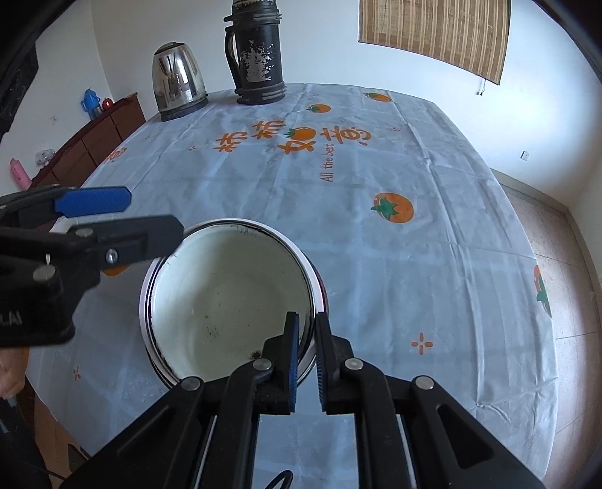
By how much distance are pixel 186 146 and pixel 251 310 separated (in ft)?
1.313

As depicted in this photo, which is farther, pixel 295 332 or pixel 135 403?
pixel 135 403

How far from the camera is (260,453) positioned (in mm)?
132

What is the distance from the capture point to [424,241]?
237 millimetres

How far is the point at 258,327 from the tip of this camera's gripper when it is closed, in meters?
0.038

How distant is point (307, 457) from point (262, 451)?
36 mm

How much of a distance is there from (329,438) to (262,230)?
16.3cm

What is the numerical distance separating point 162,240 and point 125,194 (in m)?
0.084

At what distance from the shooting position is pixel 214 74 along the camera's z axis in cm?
138.2

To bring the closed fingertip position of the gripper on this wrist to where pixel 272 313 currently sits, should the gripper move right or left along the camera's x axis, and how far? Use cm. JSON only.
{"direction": "left", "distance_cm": 2.1}

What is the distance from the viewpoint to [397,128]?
0.399 m

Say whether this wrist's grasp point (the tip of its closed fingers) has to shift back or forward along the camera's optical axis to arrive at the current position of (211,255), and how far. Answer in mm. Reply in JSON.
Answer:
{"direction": "forward", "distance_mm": 21}

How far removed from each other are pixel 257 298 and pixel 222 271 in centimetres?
3.1

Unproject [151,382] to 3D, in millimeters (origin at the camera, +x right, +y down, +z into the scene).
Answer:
(-141, 115, 159)

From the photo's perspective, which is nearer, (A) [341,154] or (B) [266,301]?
(B) [266,301]

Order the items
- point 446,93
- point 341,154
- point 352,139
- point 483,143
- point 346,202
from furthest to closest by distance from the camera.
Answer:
point 483,143
point 446,93
point 352,139
point 341,154
point 346,202

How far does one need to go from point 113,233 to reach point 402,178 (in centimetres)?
33.5

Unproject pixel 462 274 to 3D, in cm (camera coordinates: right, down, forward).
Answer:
(17.5, 1.7, 21.2)

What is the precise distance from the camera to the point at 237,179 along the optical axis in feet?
1.001

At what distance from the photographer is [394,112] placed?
45.6 cm

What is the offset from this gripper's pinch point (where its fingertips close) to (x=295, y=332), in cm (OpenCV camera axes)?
(-0.4, -0.3, -2.8)

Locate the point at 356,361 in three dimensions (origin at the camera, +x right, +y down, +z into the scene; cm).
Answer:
(2.0, 3.9, 8.0)

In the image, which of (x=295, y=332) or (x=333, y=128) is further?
(x=333, y=128)

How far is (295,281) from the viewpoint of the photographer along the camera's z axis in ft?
0.449

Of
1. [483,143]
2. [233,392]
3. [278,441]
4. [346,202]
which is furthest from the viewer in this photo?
[483,143]

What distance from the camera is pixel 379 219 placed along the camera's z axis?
0.255 meters

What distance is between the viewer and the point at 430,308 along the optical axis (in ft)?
0.638
